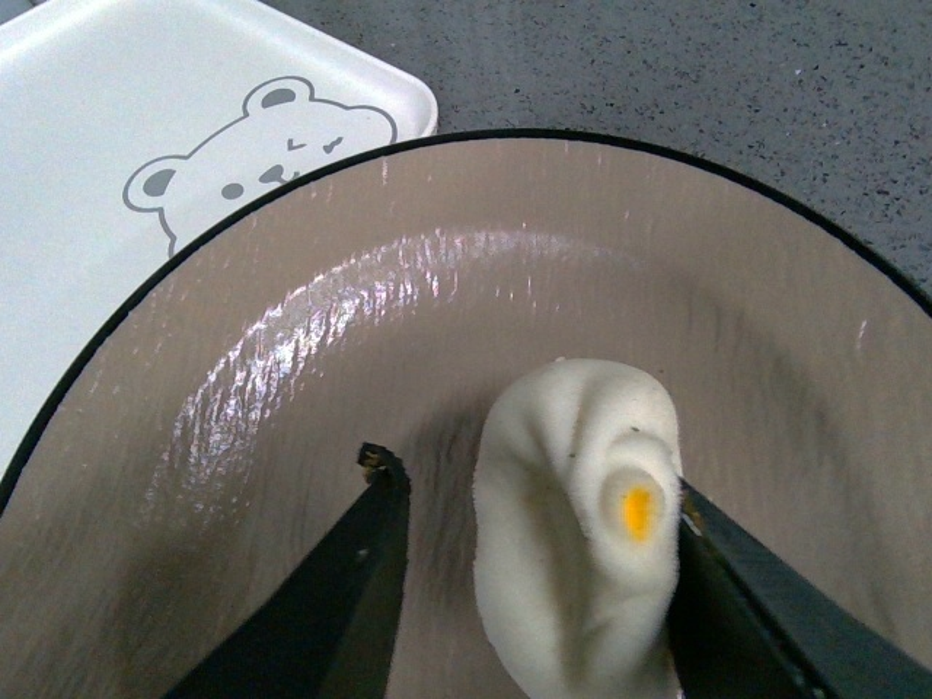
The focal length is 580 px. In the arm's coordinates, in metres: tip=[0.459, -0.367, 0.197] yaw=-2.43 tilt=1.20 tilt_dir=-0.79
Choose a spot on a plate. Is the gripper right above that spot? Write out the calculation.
Plate: at (370, 302)
Spot straight below the gripper: (516, 479)
Error right in the picture ≈ -0.040 m
Error up in the picture ≈ 0.068 m
Picture right, in the arm's axes = (cos(yaw), sin(yaw)) = (cos(-2.43), sin(-2.43)) = (-0.757, -0.653)
Picture up, in the arm's axes = (-sin(yaw), cos(yaw)) = (0.653, -0.757)
Move = error right × picture right + error up × picture up = -0.040 × (-0.757, -0.653) + 0.068 × (0.653, -0.757) = (0.075, -0.025) m
Target = tip + move = (0.459, -0.367) + (0.075, -0.025) = (0.534, -0.392) m
Length of the move = √(0.075² + (-0.025)²) = 0.079 m
Lined up (within 0.02 m)? 0.079 ≥ 0.02, so no
